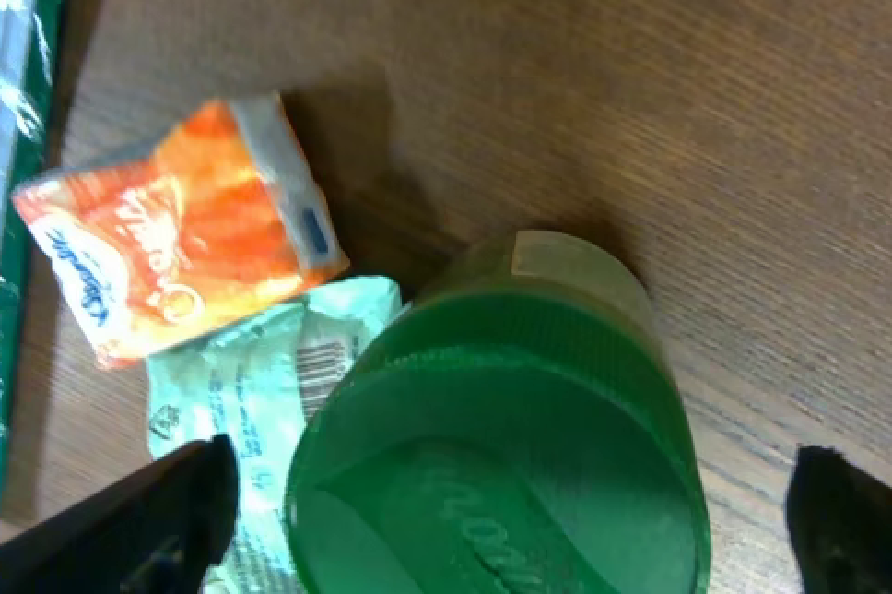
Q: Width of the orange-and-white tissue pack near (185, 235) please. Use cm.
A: 4.6 cm
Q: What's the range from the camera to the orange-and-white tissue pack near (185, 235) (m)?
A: 0.144 m
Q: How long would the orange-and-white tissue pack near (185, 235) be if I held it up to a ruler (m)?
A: 0.075 m
